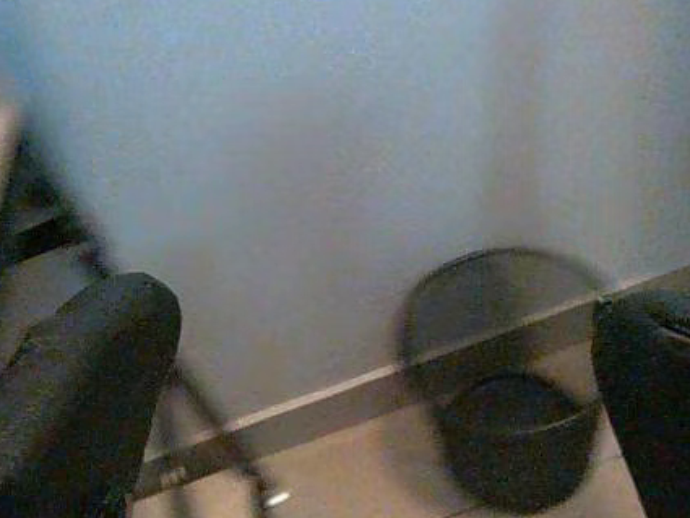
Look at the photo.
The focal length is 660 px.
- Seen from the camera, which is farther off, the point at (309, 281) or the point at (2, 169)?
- the point at (309, 281)
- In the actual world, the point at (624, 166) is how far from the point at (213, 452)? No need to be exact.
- about 64 cm
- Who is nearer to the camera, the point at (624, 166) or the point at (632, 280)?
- the point at (624, 166)
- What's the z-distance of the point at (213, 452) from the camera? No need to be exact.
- about 90 cm
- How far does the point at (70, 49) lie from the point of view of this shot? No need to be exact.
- about 53 cm
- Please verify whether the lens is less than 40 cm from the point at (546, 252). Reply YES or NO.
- NO
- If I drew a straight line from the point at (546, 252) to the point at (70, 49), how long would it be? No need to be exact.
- about 57 cm
